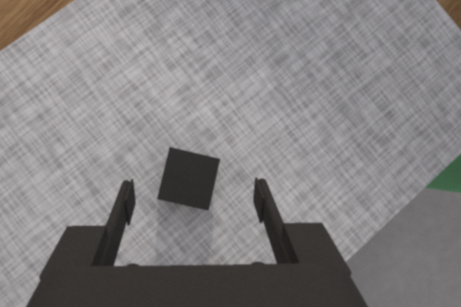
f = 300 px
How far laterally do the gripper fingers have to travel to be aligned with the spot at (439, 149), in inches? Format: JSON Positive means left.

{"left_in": -10.8}

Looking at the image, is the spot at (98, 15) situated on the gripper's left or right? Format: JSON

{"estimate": "left"}

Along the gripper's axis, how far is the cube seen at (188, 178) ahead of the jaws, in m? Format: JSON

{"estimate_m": 0.090}

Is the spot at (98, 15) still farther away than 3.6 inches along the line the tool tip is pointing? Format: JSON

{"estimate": true}

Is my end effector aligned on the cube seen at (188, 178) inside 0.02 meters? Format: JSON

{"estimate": false}

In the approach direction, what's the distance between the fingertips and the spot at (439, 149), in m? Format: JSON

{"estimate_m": 0.161}

